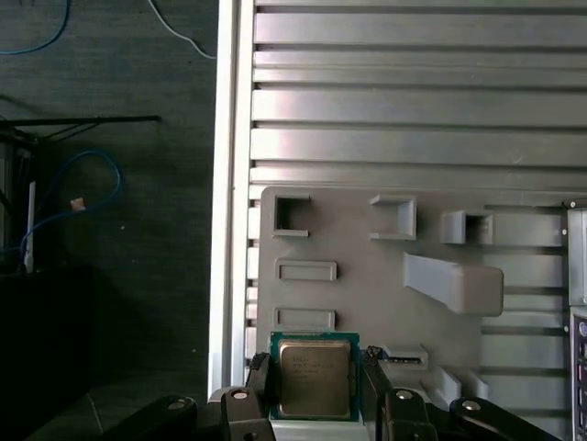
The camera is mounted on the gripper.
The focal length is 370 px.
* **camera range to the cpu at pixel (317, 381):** 149 millimeters
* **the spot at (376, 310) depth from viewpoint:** 354 millimeters
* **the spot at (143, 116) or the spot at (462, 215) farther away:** the spot at (143, 116)
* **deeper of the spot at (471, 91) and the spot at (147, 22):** the spot at (147, 22)
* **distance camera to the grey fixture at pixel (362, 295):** 355 millimeters
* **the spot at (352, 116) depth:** 366 millimeters
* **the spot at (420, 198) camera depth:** 355 millimeters
